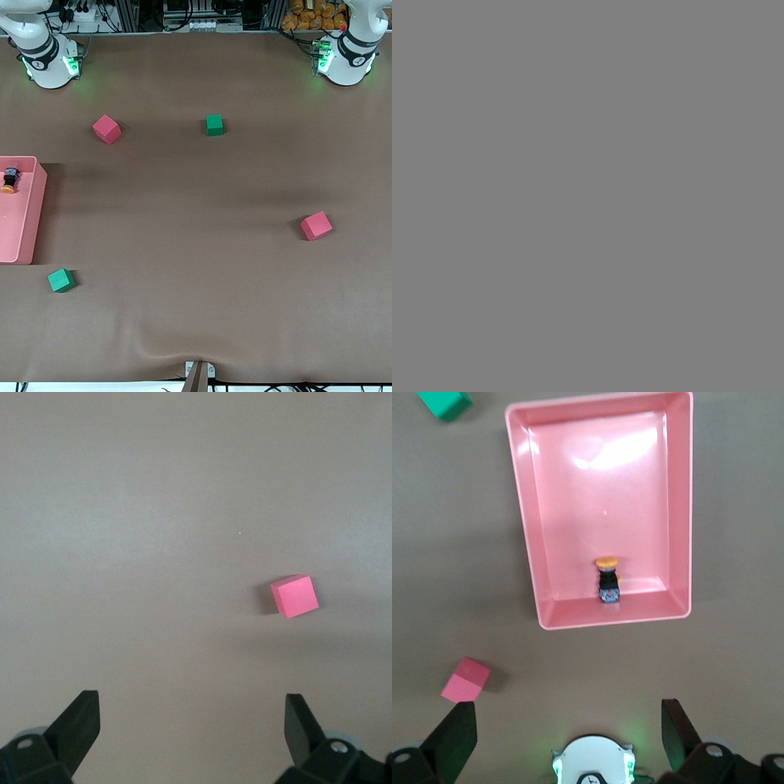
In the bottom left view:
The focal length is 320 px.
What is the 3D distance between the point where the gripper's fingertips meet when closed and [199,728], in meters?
0.514

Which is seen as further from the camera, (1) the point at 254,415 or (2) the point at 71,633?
(2) the point at 71,633

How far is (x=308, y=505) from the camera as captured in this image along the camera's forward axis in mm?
584

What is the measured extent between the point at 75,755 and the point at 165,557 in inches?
19.20

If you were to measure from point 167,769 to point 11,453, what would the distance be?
676mm

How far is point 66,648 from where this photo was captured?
62.2 centimetres

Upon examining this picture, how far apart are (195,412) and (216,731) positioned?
0.610 meters

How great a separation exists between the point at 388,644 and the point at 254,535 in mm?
343

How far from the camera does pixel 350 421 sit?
1.864ft

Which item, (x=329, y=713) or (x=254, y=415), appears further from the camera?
(x=329, y=713)

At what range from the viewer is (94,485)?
0.593 meters

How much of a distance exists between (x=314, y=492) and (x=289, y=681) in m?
0.367

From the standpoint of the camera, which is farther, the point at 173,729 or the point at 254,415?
the point at 173,729

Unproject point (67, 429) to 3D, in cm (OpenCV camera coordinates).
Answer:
(-23.3, -28.8, 58.6)

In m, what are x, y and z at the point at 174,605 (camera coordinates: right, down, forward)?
(-0.040, 0.032, 0.608)

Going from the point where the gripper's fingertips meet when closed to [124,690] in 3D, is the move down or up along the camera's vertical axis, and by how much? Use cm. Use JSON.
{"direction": "down", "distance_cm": 13.8}

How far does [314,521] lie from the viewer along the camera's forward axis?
1.924ft

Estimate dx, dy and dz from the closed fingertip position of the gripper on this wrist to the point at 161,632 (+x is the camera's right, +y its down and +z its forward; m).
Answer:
(-0.063, 0.022, 0.450)

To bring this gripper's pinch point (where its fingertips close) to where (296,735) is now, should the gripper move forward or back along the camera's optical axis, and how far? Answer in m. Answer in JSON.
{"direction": "back", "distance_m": 0.035}

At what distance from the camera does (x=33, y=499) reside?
1.964 feet

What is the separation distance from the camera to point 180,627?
61.2cm

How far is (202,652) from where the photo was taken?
0.615 metres

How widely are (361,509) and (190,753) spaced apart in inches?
23.02

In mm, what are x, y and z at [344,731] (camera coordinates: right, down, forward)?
(302, 292, 622)

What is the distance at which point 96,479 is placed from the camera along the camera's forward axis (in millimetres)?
592
